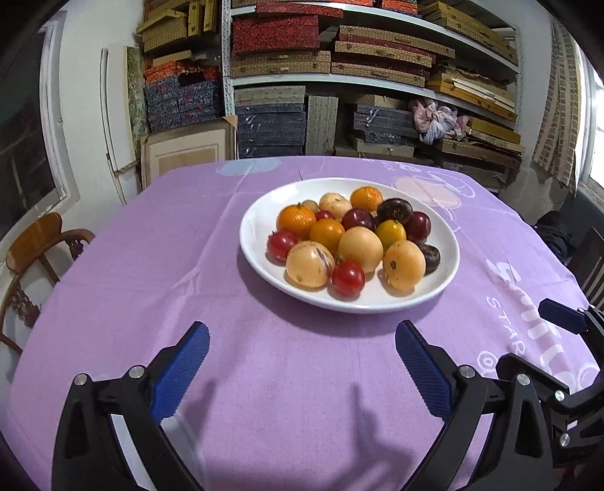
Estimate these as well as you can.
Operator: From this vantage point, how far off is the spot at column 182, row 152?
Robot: ~43.7 inches
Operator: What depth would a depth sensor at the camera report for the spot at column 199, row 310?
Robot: ~8.2 inches
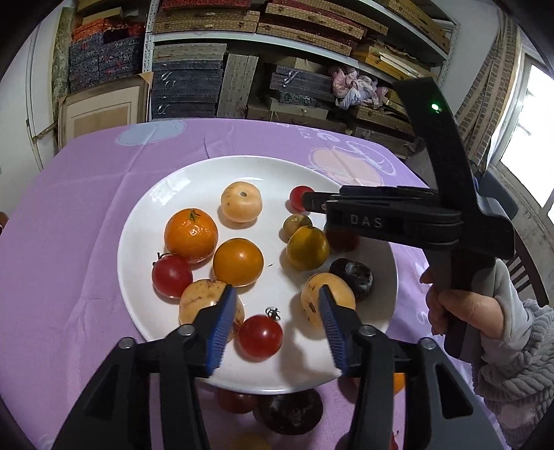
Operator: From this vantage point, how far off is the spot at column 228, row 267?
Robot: ~5.9 inches
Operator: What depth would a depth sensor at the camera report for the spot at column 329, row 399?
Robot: ~5.0 inches
